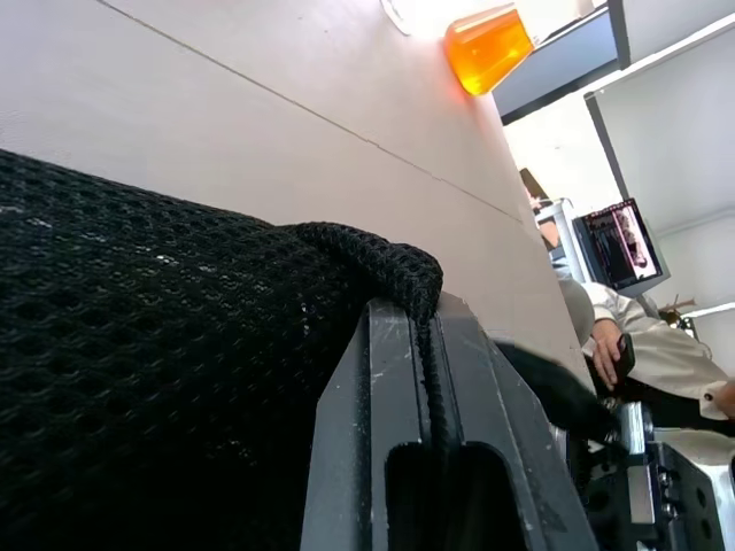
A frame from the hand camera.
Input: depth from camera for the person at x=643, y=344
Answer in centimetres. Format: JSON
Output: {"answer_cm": 103.5}
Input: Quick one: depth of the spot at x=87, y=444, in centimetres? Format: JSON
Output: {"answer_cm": 6.0}
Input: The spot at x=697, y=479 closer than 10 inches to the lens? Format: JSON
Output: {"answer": true}
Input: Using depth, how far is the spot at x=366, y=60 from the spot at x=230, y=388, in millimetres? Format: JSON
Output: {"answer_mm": 333}
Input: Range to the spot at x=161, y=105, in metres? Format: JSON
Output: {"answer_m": 0.163}
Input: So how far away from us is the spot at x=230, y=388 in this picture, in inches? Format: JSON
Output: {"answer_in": 2.9}
